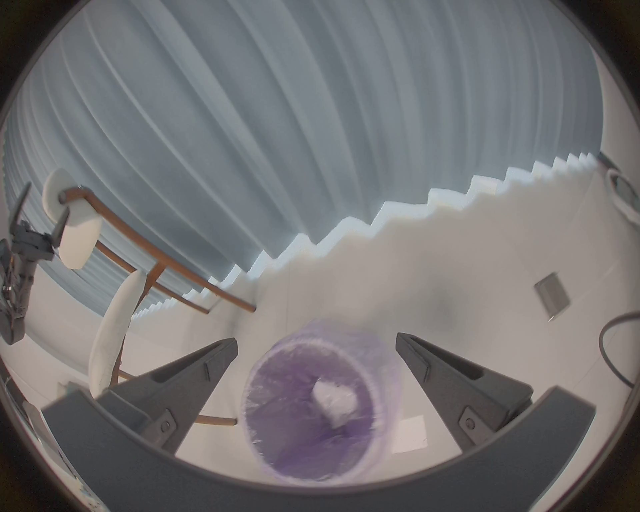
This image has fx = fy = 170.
| range to the spot at pixel (406, 158) | 0.46 metres |
| the spot at pixel (379, 196)–the spot at pixel (416, 169) distance | 0.17 metres |
| depth to the spot at pixel (232, 271) | 0.86 metres |
| the spot at pixel (379, 196) depth estimate | 0.61 metres |
| 3D distance between the spot at pixel (232, 271) and the spot at pixel (435, 142) | 1.04 metres |
| the spot at pixel (187, 199) range from camera | 0.52 metres |
| range to the spot at pixel (350, 234) | 0.69 metres |
